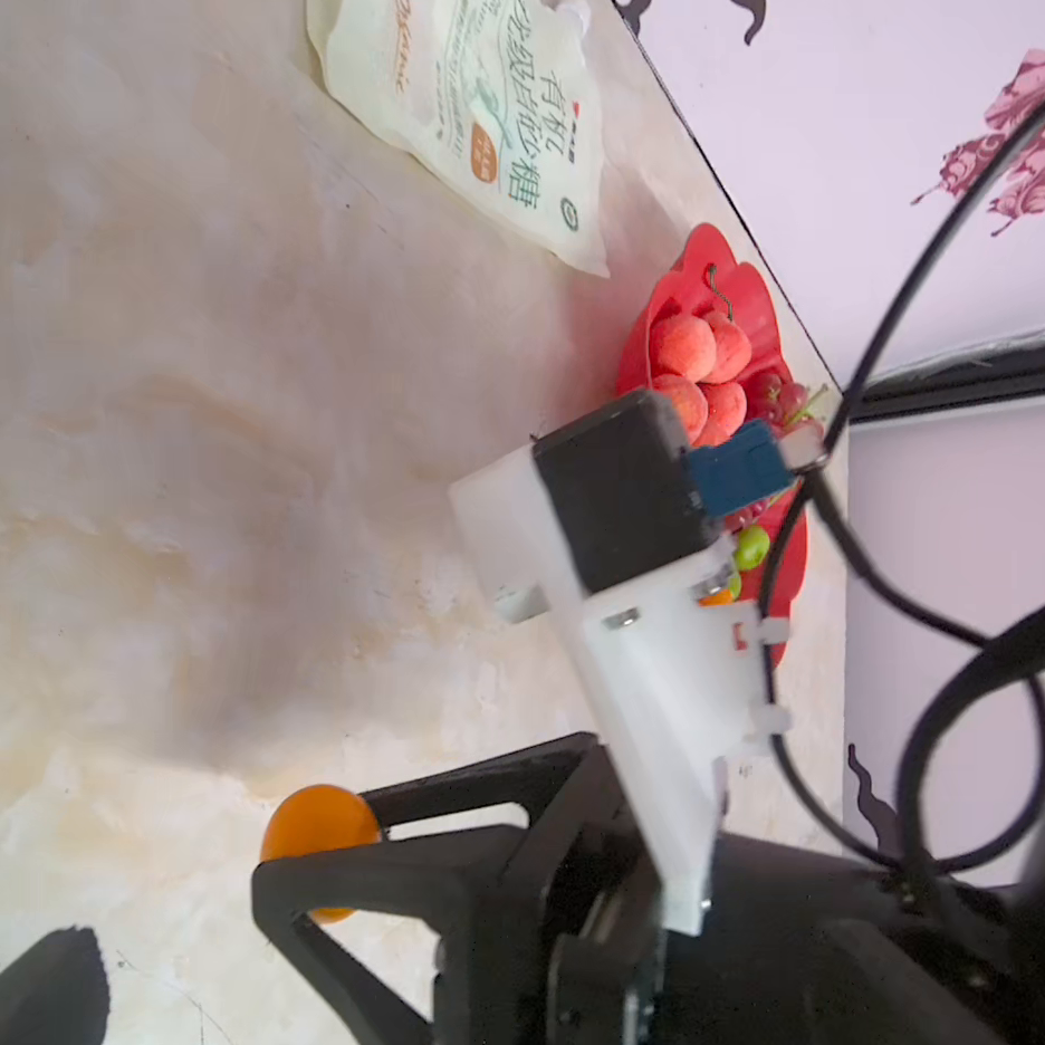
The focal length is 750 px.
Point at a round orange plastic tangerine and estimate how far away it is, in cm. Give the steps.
Pixel: (324, 817)
Edge pixels: (267, 827), (369, 810)
Apparent size = √((369 − 267)² + (827 − 810)²) = 103 px
True size ≈ 2.7 cm
Depth = focal length × true size / apparent size = 750 × 2.7 / 103 = 19.7 cm
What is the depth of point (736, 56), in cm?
54.9
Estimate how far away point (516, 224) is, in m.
0.370
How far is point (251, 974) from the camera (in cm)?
24.2
